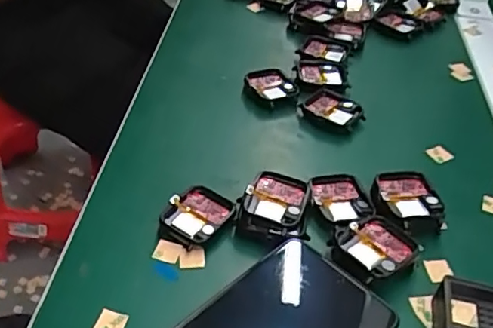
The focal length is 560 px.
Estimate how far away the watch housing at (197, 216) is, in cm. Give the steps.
Edges: (169, 198), (222, 228)
Real size ~ 3.9 cm
Size in the image = sqrt((222 - 169)**2 + (228 - 198)**2) = 61 px
Distance = focal length * real size / size in the image = 560 * 3.9 / 61 = 35.8 cm
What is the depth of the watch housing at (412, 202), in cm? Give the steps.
Edges: (372, 202), (442, 202)
Real size ~ 4.6 cm
Size in the image = 442 - 372 = 70 px
Distance = focal length * real size / size in the image = 560 * 4.6 / 70 = 36.8 cm
